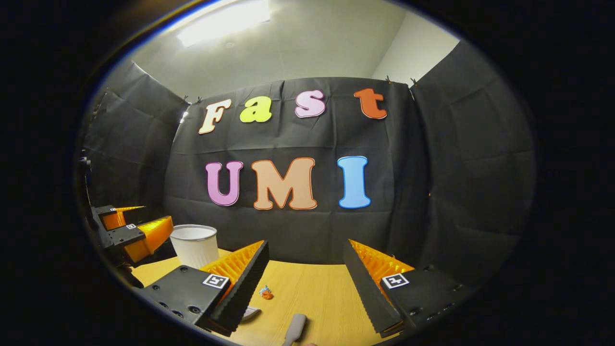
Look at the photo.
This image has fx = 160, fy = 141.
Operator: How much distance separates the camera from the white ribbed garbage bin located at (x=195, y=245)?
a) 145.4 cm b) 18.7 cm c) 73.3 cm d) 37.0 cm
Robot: d
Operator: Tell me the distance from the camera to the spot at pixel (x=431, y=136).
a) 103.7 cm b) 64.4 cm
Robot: b
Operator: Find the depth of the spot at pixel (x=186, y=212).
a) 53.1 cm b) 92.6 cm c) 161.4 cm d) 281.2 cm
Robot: b
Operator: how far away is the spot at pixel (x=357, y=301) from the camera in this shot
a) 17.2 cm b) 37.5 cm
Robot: b
